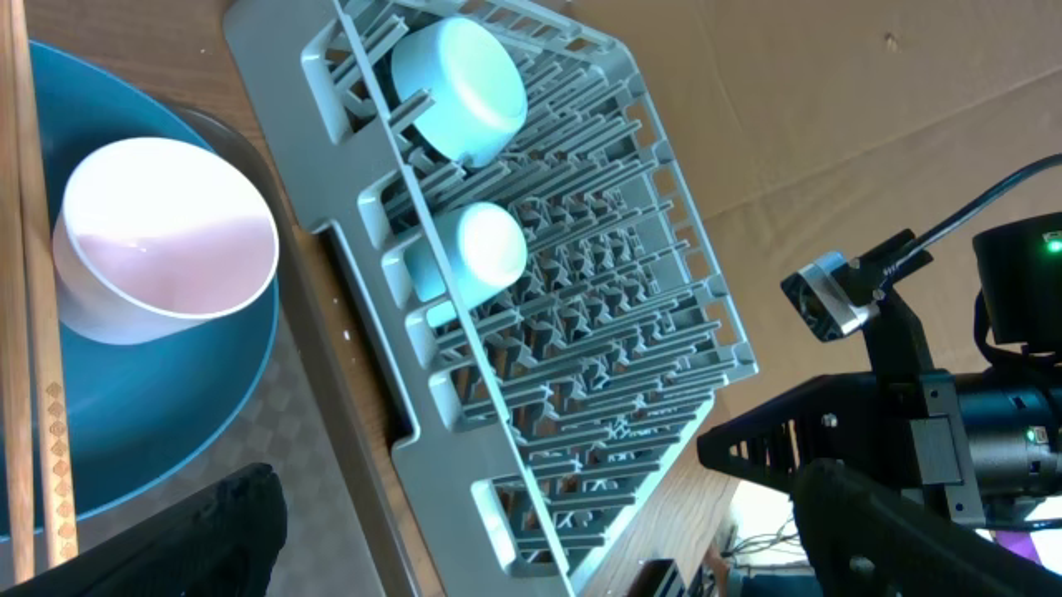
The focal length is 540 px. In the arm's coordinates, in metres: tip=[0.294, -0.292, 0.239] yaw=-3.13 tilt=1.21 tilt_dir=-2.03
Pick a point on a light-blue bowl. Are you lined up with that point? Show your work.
Light-blue bowl: pixel (156, 392)
Spot straight below the gripper: (89, 554)
Error right in the image ≈ -0.002 m
Error up in the image ≈ 0.070 m
Image right, in the arm's axes = (cos(yaw), sin(yaw)) = (cos(-3.13), sin(-3.13)) = (-1.000, -0.012)
Image up, in the arm's axes = (-sin(yaw), cos(yaw)) = (0.012, -1.000)
Move = error right × image right + error up × image up = -0.002 × (-1.000, -0.012) + 0.070 × (0.012, -1.000) = (0.003, -0.070) m
New position = tip + move = (0.294, -0.292) + (0.003, -0.070) = (0.297, -0.362) m
Length of the move = √(0.003² + (-0.070)²) = 0.070 m
Lined up (within 0.02 m)? 0.070 ≥ 0.02, so no
